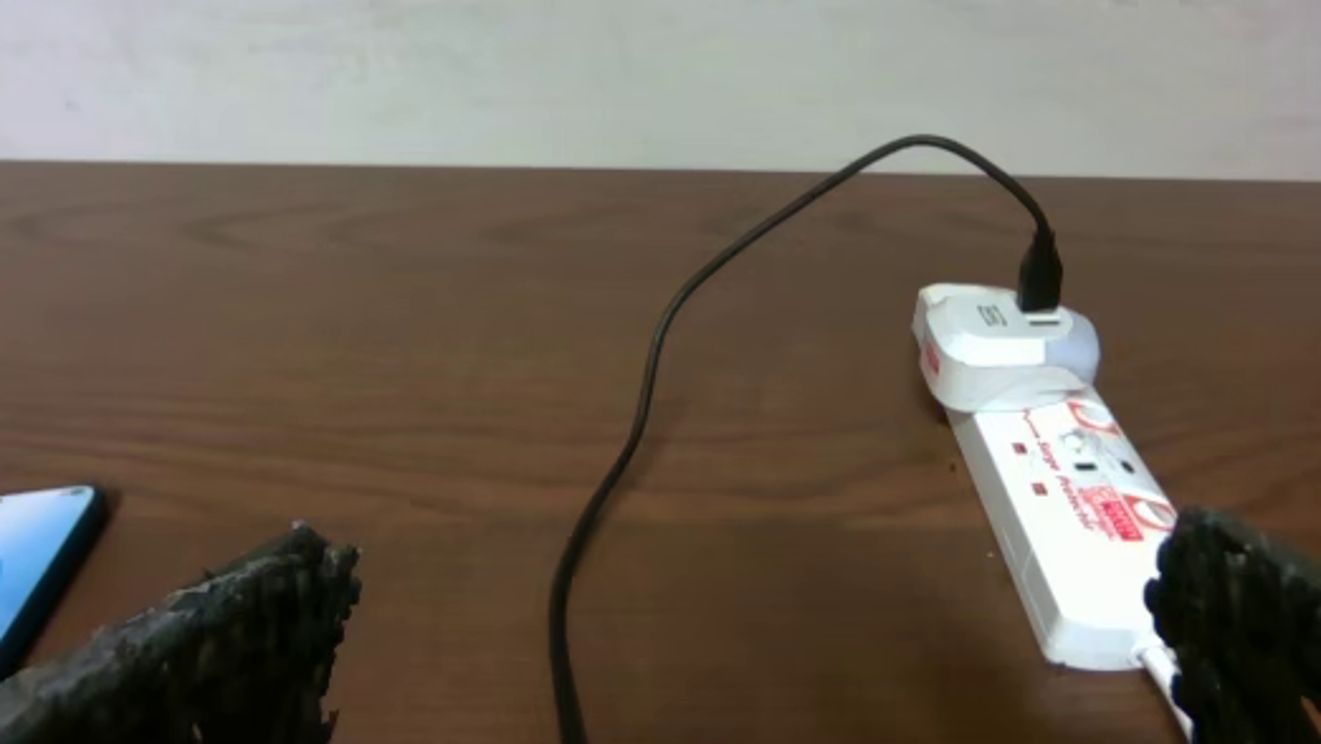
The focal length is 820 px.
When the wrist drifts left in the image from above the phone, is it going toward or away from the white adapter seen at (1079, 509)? Away from.
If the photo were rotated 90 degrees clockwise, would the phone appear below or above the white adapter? Above.
